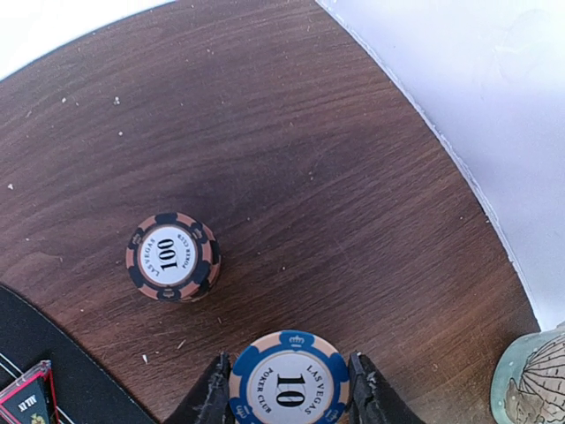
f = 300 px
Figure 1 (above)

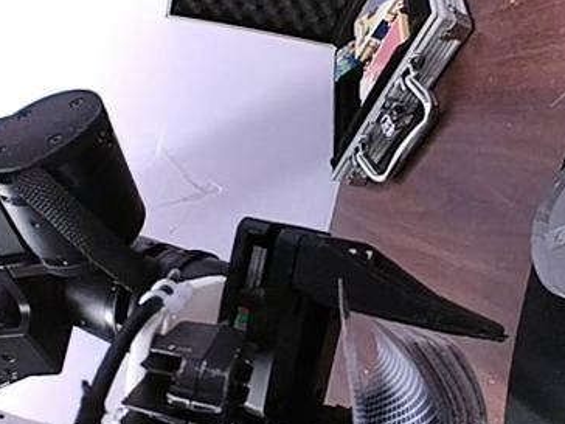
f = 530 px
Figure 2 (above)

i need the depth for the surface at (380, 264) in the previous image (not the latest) I'd estimate 17.2 centimetres.
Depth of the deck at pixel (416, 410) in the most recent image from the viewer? 14.7 centimetres.
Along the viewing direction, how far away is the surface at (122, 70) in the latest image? Its depth is about 59.1 centimetres.
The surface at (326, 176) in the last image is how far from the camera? Estimated at 65.1 centimetres.
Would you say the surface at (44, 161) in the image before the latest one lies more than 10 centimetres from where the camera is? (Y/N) Y.
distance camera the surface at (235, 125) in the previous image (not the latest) The depth is 19.9 centimetres.
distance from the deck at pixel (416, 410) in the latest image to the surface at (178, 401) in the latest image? That's roughly 7.5 centimetres.
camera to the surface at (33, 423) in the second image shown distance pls Around 40.8 centimetres.
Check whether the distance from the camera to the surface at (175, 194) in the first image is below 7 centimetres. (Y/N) N.
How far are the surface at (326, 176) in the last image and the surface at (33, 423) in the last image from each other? My estimate is 43.5 centimetres.
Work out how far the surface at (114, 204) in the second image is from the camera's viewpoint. Around 20.6 centimetres.
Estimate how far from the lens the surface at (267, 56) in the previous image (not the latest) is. That's 22.7 centimetres.
